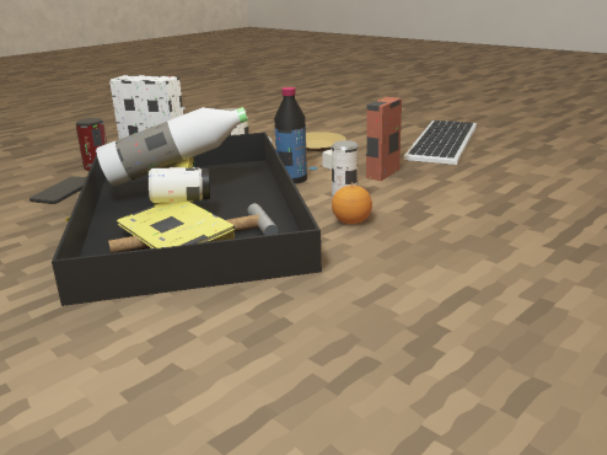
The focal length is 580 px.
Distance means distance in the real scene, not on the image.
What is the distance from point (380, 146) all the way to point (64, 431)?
86.9 cm

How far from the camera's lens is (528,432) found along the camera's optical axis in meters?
0.616

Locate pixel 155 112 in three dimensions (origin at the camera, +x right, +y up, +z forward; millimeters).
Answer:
(-363, 282, 1412)

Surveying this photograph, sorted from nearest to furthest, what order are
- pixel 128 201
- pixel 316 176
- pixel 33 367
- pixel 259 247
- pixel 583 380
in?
pixel 583 380 → pixel 33 367 → pixel 259 247 → pixel 128 201 → pixel 316 176

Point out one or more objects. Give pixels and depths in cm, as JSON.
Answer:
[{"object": "book", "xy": [175, 225], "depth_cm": 102.5}, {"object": "can", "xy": [344, 165], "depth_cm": 111.6}, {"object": "phone", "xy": [59, 191], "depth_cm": 129.8}, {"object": "bottle", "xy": [291, 135], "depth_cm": 126.5}]

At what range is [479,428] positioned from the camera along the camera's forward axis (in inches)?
24.53

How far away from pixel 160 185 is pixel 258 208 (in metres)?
0.189

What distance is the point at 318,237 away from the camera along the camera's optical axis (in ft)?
2.997

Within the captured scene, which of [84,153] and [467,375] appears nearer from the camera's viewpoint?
[467,375]

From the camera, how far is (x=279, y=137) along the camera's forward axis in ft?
4.186

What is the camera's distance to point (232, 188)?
129.1cm

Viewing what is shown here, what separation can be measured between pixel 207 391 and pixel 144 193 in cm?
69.2

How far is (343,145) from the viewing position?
1.114m

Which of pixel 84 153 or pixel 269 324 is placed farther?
pixel 84 153

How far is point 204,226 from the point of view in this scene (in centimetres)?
101.0

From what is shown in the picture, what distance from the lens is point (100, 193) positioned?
1.287 m

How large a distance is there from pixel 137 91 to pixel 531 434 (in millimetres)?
1158

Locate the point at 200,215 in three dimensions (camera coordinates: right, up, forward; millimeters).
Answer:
(-186, 21, 1050)
